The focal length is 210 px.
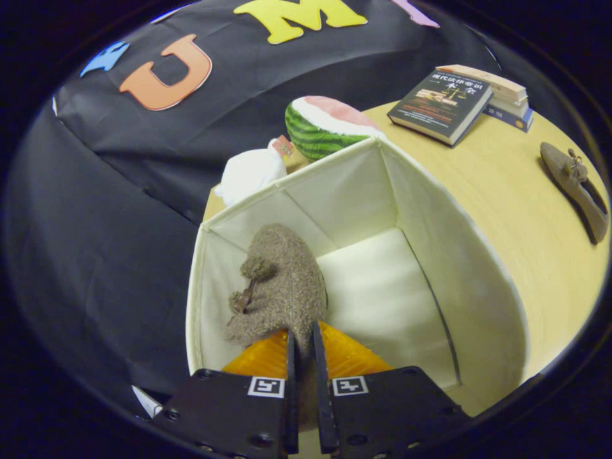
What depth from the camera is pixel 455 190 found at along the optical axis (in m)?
0.25

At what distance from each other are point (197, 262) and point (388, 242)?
0.732ft

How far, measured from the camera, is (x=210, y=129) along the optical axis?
54.2 centimetres

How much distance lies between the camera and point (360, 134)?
10.80 inches

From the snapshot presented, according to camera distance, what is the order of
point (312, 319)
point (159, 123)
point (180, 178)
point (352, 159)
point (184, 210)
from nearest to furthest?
point (312, 319) < point (352, 159) < point (159, 123) < point (180, 178) < point (184, 210)

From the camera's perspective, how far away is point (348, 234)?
0.26 meters

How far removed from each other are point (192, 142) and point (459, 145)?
76.1 centimetres

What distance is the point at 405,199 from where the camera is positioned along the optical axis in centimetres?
17.3

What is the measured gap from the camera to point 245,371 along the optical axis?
7.0cm

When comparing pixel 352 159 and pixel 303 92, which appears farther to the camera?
pixel 303 92

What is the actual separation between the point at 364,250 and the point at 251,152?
28.5 cm

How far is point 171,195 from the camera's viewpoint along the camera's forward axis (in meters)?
0.70

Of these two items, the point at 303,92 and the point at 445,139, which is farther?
the point at 303,92

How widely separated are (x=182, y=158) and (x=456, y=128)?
0.80 meters

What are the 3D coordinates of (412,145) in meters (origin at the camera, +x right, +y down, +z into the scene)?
(0.220, -0.201, 0.350)

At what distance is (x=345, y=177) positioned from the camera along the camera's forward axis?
0.585 ft

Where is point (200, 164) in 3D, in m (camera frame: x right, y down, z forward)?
(-0.380, -0.271, 0.635)

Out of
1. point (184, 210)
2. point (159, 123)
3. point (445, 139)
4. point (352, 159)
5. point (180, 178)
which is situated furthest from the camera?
point (184, 210)

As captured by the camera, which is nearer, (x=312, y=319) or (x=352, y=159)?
(x=312, y=319)

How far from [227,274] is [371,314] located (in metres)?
0.17

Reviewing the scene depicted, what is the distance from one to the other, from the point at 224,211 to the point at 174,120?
1.998 ft

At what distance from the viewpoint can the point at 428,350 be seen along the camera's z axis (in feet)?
0.49

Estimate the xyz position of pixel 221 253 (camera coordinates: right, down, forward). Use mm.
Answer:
(-83, 27, 189)
